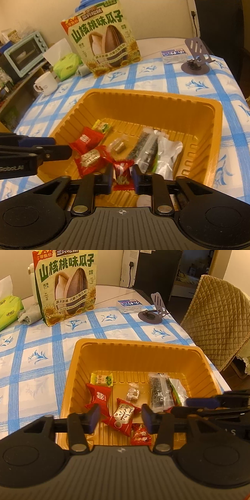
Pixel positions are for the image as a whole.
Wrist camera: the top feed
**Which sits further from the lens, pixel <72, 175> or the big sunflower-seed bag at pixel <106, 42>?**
The big sunflower-seed bag at pixel <106, 42> is farther.

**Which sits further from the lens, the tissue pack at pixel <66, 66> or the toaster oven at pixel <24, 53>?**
The toaster oven is farther.

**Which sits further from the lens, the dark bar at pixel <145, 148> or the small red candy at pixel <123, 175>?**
The dark bar is farther.

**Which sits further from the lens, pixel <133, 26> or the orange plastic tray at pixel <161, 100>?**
Pixel <133, 26> is farther.

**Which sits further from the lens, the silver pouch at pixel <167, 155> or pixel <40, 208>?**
The silver pouch at pixel <167, 155> is farther.

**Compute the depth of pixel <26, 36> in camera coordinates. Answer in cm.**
It's 87.9cm away.

